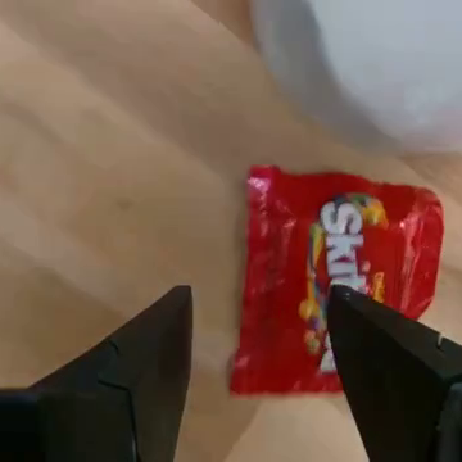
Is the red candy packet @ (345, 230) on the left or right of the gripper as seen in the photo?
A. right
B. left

A

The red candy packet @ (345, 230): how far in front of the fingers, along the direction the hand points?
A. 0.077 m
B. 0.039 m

B

